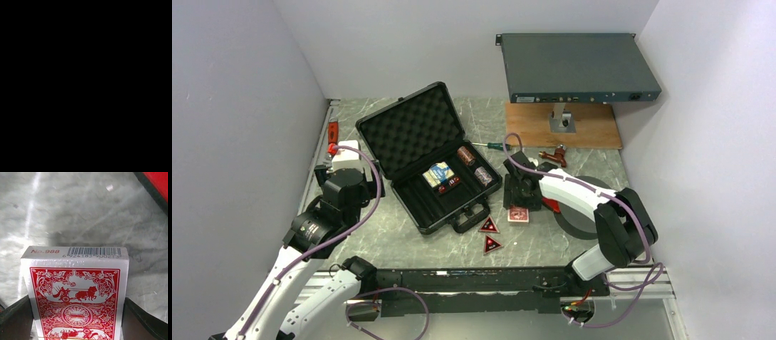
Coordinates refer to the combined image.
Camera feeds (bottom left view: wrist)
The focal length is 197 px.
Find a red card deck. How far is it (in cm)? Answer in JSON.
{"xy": [75, 304], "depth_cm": 13.1}
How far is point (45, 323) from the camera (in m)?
0.144
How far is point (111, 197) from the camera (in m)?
0.137
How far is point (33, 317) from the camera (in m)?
0.142
